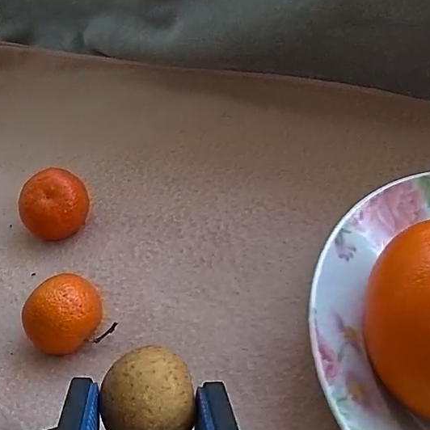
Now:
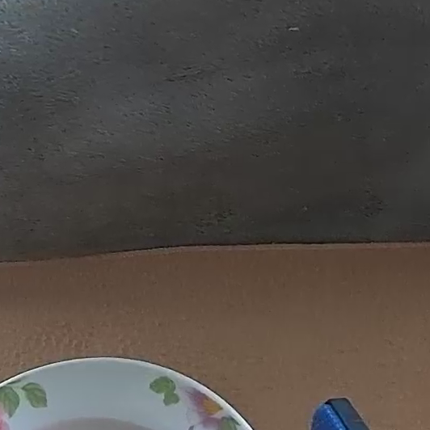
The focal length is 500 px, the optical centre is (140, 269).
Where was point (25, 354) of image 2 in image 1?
[405, 168]
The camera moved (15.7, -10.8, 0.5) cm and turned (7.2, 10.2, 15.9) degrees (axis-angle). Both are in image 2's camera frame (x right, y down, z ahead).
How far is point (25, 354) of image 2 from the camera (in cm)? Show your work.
Match in image 1: (405, 168)
Lens distortion: too large to triangulate
Depth by eye ≈ 28.8 cm
